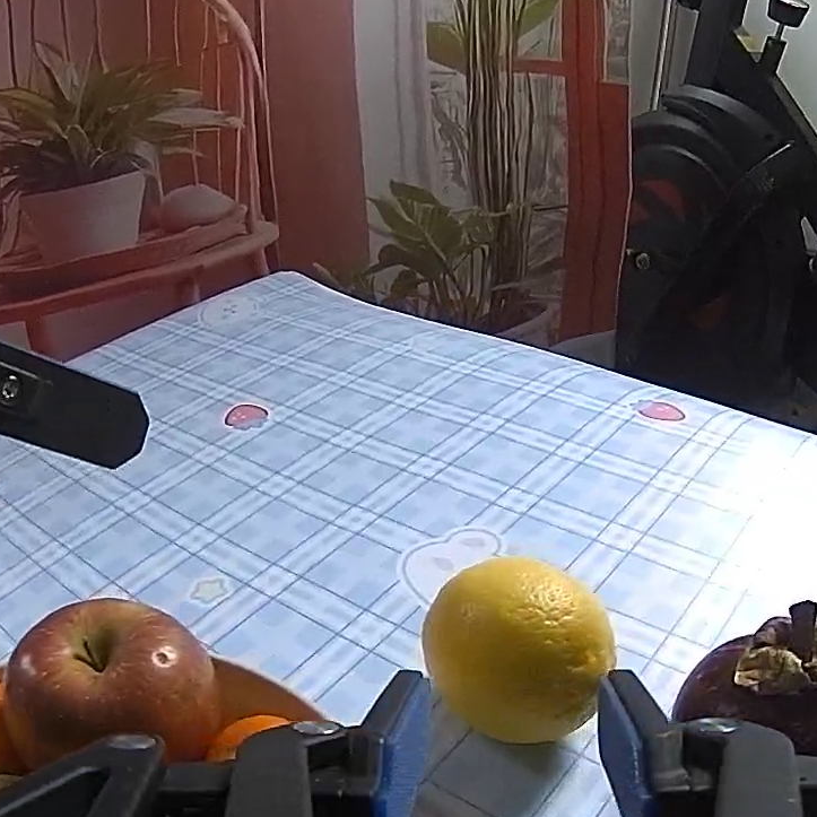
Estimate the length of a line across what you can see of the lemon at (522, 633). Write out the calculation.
Actual span ≈ 5.3 cm
Edge pixels: (479, 730), (553, 566)
Span in pixels = √((553 − 479)² + (730 − 566)²) = 180 px
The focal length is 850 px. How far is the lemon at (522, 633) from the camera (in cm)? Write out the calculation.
Distance = focal length × actual span / span in pixels = 850 × 5.3 / 180 = 25.0 cm
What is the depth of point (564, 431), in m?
0.423
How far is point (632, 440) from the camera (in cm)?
41.7
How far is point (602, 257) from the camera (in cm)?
115.9
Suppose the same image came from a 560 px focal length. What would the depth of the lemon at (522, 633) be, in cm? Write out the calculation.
Distance = focal length × actual span / span in pixels = 560 × 5.3 / 180 = 16.5 cm
